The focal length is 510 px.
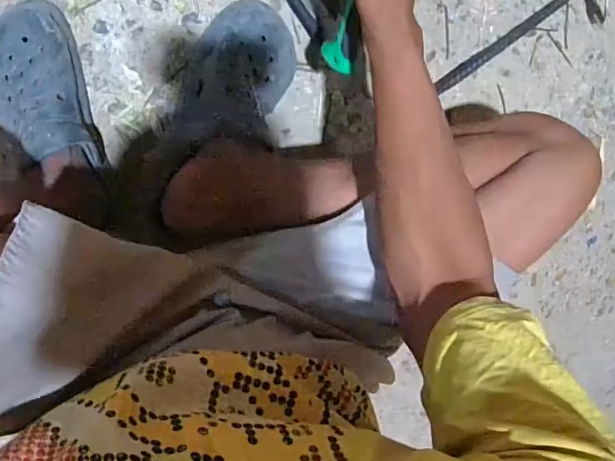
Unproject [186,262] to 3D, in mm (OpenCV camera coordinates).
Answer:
(-105, 29, 435)

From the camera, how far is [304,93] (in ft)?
2.057

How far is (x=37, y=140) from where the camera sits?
45.5cm

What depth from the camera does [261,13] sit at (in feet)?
1.693

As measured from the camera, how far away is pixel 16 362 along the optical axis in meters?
0.271

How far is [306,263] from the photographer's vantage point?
47.7 cm

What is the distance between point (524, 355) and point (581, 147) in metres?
0.304

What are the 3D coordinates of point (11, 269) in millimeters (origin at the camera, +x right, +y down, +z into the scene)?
(-180, 27, 275)

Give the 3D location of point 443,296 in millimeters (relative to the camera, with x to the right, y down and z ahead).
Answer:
(104, 51, 379)

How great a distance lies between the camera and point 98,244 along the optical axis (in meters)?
0.359

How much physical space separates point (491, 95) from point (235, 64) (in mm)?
399

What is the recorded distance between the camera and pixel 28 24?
0.447 m

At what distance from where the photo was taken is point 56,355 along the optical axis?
0.991 ft

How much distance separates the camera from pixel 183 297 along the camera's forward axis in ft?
1.394
